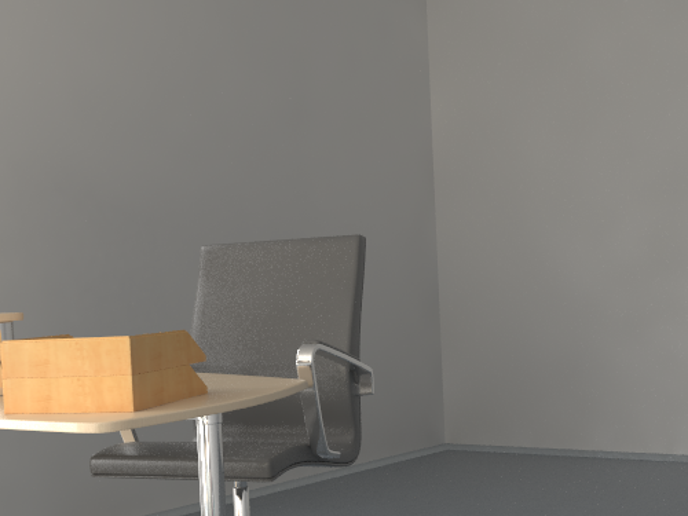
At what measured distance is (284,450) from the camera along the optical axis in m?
2.75

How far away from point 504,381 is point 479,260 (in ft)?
2.15

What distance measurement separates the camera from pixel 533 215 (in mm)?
6384

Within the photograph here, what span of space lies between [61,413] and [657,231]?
459cm

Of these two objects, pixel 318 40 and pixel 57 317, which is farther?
pixel 318 40

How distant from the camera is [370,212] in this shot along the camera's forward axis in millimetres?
6228

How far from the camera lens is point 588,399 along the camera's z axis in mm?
6206

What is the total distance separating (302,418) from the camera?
320 centimetres

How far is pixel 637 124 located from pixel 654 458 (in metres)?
1.62

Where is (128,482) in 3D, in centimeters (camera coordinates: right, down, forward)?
(-86, 89, 476)

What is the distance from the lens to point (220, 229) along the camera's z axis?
5.30 m

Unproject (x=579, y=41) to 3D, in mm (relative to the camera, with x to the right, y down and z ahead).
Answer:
(1165, -1066, 6233)

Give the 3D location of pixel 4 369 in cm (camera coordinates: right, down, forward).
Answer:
(-54, 18, 189)

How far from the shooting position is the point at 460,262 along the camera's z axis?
6639mm

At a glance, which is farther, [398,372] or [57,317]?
[398,372]

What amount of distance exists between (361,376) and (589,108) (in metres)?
3.42

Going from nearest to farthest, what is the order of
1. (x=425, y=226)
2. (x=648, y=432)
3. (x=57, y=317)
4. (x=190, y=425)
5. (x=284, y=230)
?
(x=57, y=317)
(x=190, y=425)
(x=284, y=230)
(x=648, y=432)
(x=425, y=226)

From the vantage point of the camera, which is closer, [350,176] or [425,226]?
[350,176]

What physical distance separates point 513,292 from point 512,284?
0.14ft

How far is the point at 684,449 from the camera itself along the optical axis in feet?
19.4

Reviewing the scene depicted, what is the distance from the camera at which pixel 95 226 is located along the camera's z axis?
4706 mm

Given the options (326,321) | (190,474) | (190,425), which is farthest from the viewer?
(190,425)

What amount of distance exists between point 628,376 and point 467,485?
1.14m
